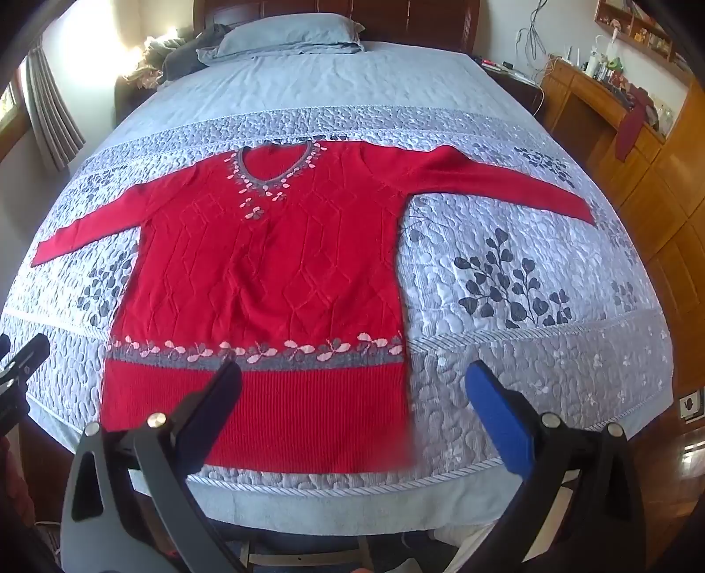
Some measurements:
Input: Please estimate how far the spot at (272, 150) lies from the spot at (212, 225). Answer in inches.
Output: Roughly 9 in
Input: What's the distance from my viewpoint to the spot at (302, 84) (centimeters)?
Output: Roughly 68 cm
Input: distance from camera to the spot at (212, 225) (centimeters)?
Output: Roughly 36 cm
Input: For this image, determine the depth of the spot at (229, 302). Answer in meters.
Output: Roughly 0.29 m
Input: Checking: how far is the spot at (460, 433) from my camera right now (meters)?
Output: Roughly 0.23 m
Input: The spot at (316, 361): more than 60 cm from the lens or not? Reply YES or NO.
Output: NO
